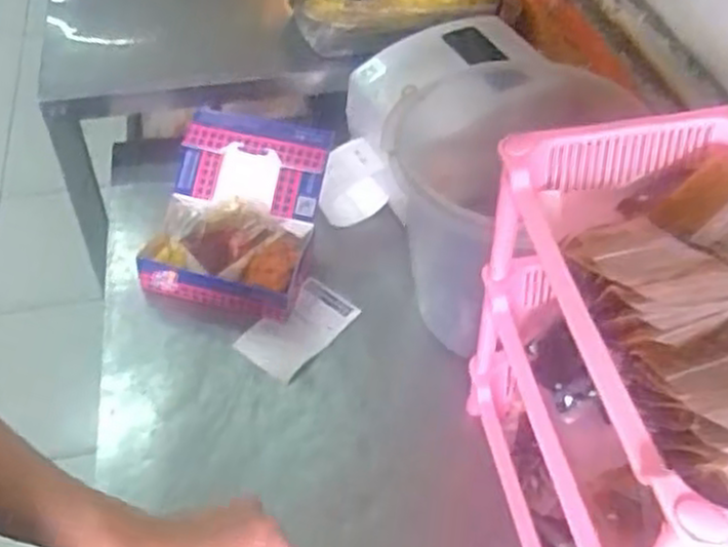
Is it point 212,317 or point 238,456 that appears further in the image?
point 212,317

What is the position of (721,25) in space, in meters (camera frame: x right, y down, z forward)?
(0.326, -0.227, 0.718)

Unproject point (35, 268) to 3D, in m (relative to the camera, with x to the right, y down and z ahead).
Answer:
(-0.920, -0.015, 2.175)

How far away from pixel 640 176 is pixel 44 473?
0.47 meters

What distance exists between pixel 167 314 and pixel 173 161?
0.781 feet

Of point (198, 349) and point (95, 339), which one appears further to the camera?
point (95, 339)

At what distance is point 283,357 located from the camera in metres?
0.87

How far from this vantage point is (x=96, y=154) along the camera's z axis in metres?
1.08

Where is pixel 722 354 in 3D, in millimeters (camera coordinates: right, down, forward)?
(206, 46, 465)

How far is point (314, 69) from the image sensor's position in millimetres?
1063

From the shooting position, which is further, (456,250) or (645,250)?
(456,250)

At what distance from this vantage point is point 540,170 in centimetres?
57.0

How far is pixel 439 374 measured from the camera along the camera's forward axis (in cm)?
85.9

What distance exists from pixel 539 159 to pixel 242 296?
419 millimetres

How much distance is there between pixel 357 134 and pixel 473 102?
0.20 meters

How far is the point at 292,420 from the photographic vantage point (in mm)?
813

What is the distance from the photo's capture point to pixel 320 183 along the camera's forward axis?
93.7cm

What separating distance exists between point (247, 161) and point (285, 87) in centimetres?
19.9

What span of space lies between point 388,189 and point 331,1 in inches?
11.71

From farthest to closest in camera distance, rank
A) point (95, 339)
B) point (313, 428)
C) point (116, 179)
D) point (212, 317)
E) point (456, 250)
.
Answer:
point (95, 339), point (116, 179), point (212, 317), point (313, 428), point (456, 250)

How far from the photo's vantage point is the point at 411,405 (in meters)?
0.84

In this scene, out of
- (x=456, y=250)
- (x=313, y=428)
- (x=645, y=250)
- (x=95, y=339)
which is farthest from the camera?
(x=95, y=339)

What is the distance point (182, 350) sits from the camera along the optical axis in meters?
0.87
